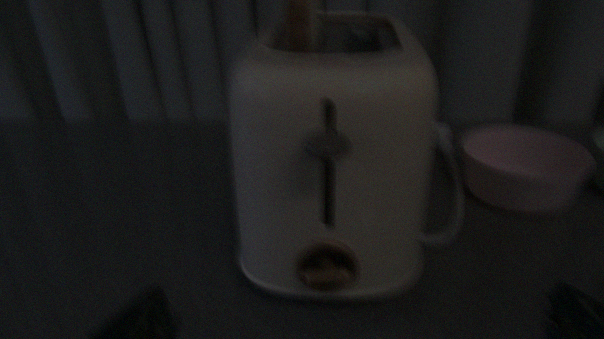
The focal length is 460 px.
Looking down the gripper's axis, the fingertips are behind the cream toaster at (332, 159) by 13.2 cm.
